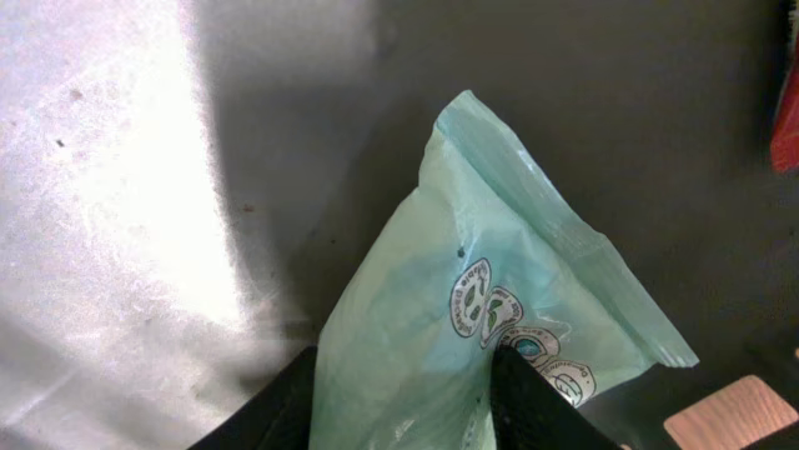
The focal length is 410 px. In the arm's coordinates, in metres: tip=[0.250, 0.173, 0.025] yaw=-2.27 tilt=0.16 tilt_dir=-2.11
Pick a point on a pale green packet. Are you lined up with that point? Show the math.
Pale green packet: pixel (490, 269)
Spot straight below the gripper: (398, 369)
Error right in the image ≈ 0.016 m
Error up in the image ≈ 0.031 m
Image right, in the arm's axes = (cos(yaw), sin(yaw)) = (cos(-2.27), sin(-2.27)) = (-0.644, -0.765)
Image up, in the arm's axes = (-sin(yaw), cos(yaw)) = (0.765, -0.644)
Move = error right * image right + error up * image up = 0.016 * (-0.644, -0.765) + 0.031 * (0.765, -0.644) = (0.013, -0.032) m
Target = tip + move = (0.250, 0.173) + (0.013, -0.032) = (0.263, 0.141) m
Distance to move = sqrt(0.013^2 + (-0.032)^2) = 0.035 m
Lined up (within 0.02 m)? 0.035 >= 0.02, so no
